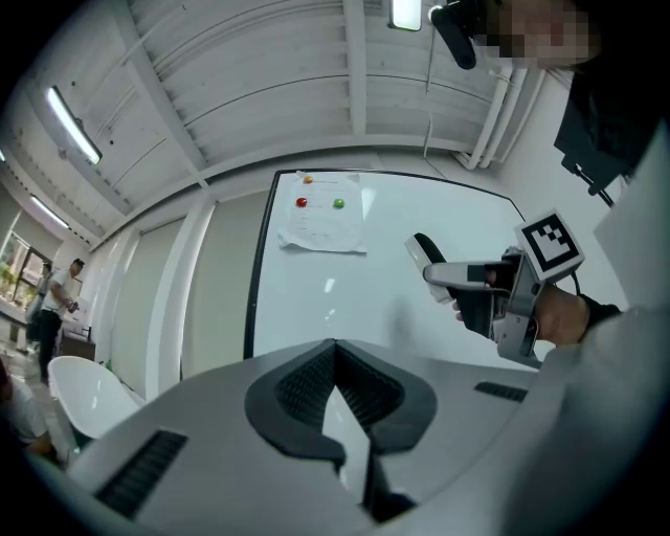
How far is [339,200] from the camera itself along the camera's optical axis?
414 mm

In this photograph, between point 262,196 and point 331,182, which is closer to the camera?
point 331,182

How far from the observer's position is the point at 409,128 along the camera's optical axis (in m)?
1.175

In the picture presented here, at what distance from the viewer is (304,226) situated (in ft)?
1.241

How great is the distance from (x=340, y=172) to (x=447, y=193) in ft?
1.342

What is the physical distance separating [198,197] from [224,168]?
0.495 metres

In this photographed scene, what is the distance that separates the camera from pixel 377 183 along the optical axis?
0.474m

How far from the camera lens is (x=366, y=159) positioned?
1299 millimetres

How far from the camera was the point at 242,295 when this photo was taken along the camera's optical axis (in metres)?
1.033

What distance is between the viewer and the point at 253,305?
0.946 ft

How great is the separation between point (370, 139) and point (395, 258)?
1416 millimetres

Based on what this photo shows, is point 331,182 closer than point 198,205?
Yes

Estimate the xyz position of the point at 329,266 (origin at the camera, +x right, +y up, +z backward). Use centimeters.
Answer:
(-1.1, -0.1, -33.5)

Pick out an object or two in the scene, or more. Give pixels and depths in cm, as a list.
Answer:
- green magnet (339, 204): 41.2 cm
- eraser (422, 254): 22.3 cm

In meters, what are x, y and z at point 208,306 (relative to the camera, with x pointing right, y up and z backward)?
(-0.972, -0.312, -1.017)

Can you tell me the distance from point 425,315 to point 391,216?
269mm

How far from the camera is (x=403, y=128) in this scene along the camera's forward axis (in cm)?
118.8

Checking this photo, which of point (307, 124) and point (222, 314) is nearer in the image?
point (222, 314)
